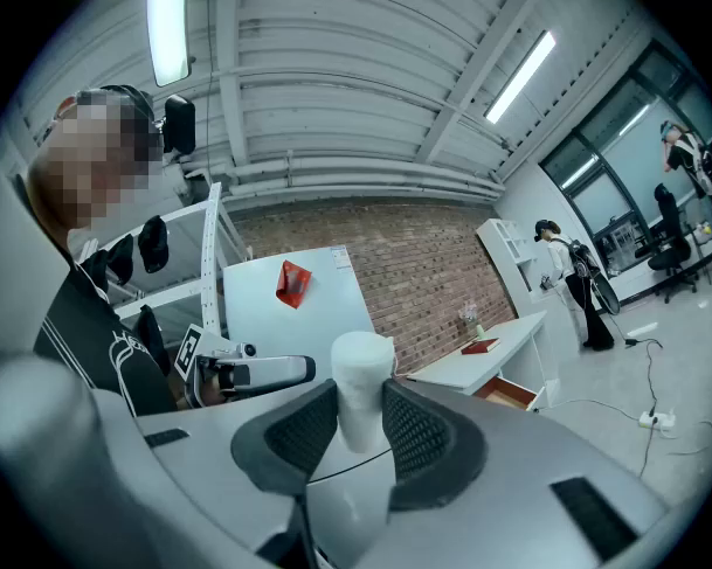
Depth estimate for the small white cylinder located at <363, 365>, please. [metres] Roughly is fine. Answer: 0.09 m.
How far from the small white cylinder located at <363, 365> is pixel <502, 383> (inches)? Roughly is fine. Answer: 51 in.
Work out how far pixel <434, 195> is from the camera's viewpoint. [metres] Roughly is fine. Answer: 2.34 m.
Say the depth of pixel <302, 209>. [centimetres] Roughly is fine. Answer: 169 cm.
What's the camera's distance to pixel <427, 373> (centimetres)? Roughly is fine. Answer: 117 cm.
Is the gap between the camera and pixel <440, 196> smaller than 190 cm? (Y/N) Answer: N.
